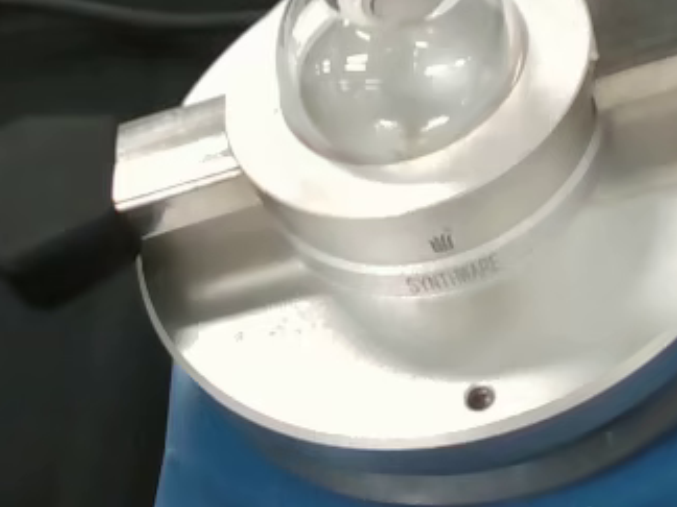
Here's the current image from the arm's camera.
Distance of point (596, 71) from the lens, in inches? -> 10.1
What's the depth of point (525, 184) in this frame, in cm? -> 24.1
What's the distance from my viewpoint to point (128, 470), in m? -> 0.370
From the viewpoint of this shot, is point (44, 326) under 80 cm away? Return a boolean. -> true
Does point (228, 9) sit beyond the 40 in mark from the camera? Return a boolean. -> false
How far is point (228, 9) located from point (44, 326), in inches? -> 5.7
